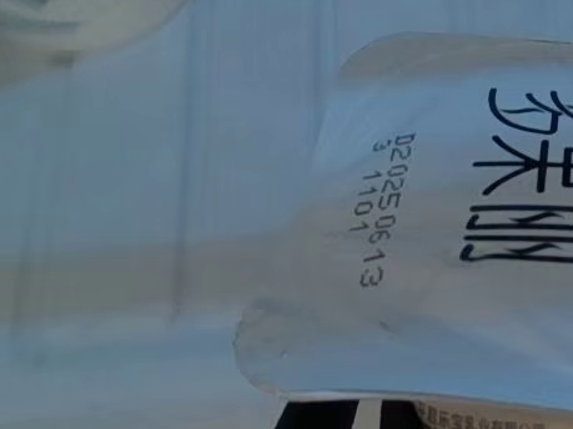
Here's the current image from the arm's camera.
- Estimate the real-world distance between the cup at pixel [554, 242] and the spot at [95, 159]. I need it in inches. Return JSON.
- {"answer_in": 4.9}
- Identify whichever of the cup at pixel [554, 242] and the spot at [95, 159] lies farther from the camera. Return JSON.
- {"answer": "spot at [95, 159]"}
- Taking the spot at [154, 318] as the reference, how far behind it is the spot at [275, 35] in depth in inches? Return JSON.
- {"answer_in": 1.0}
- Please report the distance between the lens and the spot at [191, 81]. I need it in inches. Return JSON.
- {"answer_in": 7.6}
